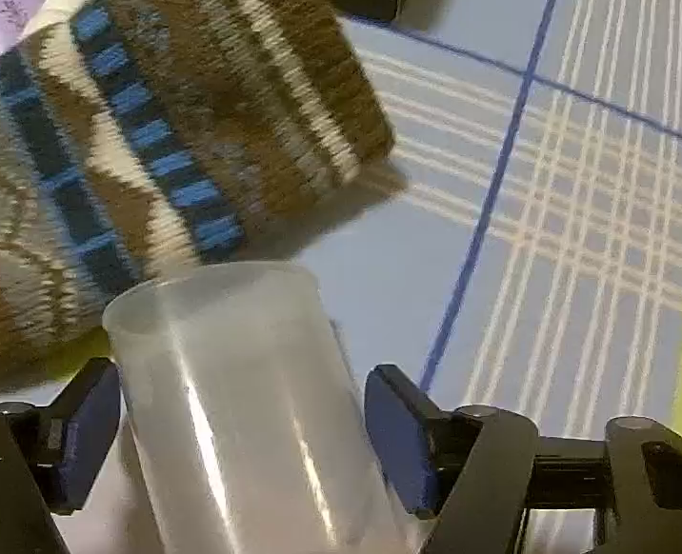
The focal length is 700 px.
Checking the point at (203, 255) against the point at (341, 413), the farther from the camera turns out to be the point at (203, 255).
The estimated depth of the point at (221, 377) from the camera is 0.13 meters.
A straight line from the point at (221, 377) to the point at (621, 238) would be 0.15 meters long.
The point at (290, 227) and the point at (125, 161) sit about 0.05 meters from each other.
